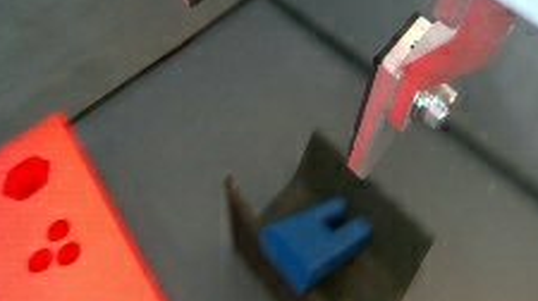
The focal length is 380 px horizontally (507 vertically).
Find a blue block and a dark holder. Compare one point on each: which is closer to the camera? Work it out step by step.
Blue block: at (307, 247), depth ≈ 24.7 cm
Dark holder: at (381, 283), depth ≈ 29.7 cm
Depths: 24.7 < 29.7
Closer: blue block
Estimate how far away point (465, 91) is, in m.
0.37
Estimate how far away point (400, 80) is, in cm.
9.5
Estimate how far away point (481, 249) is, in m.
0.32
